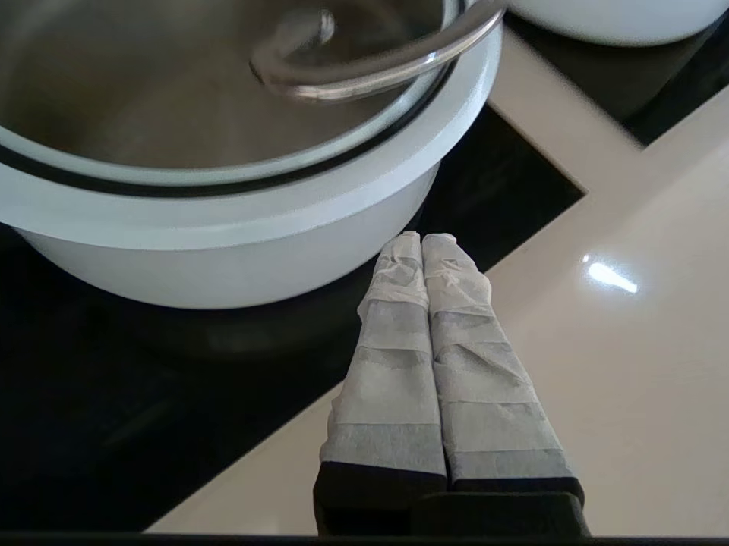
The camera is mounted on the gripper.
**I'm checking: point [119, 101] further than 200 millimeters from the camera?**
Yes.

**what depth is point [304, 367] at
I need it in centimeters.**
About 30.7 centimeters.

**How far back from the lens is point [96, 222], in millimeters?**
I'd say 196 millimeters.

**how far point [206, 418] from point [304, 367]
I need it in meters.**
Best guess: 0.063 meters.

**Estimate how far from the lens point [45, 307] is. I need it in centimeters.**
30.1 centimeters from the camera.

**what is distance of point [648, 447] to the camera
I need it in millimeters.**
It's about 323 millimeters away.

